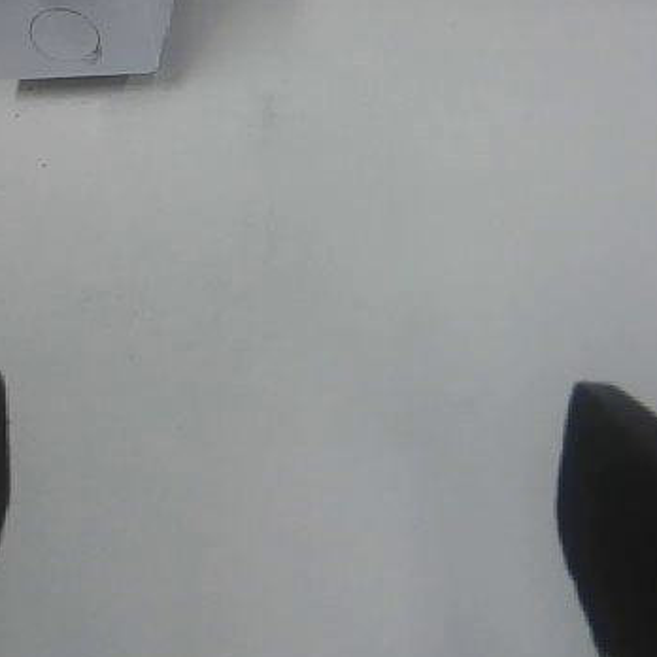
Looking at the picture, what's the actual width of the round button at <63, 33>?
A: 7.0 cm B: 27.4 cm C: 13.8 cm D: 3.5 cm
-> D: 3.5 cm
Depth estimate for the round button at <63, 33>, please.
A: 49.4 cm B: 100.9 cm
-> A: 49.4 cm
